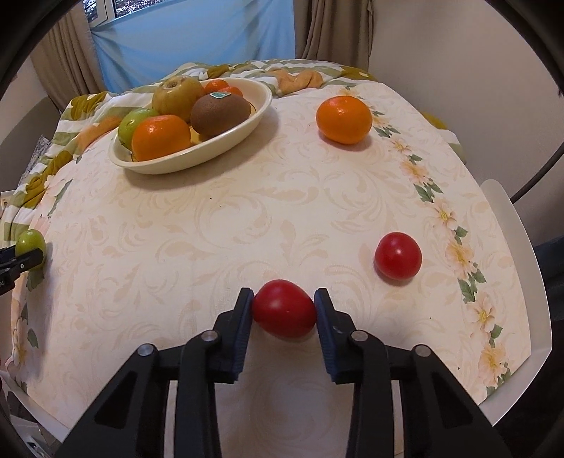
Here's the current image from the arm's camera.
Operator: Identify the smaller object in real life: the red tomato at pixel 282,309 or the orange at pixel 343,118.
Robot: The red tomato
Operator: in the photo, does the orange at pixel 343,118 have to go down or up to get to the red tomato at pixel 282,309?
Robot: Down
Operator: With respect to the red tomato at pixel 282,309, where is the orange at pixel 343,118 in depth from the camera: farther or closer?
Robot: Farther
